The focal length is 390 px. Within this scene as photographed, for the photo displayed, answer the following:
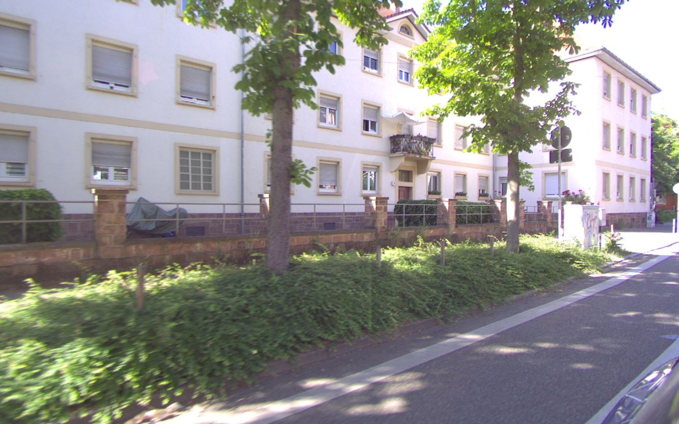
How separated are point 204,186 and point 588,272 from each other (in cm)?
1219

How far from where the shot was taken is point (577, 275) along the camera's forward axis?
28.3 feet

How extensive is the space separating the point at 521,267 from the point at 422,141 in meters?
15.8

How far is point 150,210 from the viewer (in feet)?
41.1

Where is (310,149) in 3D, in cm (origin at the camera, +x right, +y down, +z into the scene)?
(-130, -269, 1748)

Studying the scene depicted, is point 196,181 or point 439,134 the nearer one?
point 196,181

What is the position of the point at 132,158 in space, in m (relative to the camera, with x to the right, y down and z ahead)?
(-6.90, -1.73, 12.77)

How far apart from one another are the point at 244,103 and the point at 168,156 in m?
10.1

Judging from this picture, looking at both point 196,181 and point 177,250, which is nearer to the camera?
point 177,250

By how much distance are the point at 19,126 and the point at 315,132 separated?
1063 centimetres

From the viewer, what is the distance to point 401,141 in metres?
21.4

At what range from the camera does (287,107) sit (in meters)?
4.58

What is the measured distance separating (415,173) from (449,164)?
3.30 m

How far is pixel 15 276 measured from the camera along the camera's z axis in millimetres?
6207

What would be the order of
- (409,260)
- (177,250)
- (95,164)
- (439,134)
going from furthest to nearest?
(439,134) > (95,164) > (177,250) > (409,260)

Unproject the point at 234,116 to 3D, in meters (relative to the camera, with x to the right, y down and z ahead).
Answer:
(-4.06, -3.58, 15.00)

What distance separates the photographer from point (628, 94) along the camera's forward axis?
1056 inches

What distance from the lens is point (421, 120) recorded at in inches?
812

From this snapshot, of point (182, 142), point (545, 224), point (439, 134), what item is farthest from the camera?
point (439, 134)

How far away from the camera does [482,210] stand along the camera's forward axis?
1617 cm

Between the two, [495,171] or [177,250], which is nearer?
[177,250]

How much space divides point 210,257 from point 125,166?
6.68 metres

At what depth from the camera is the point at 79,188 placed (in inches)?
466
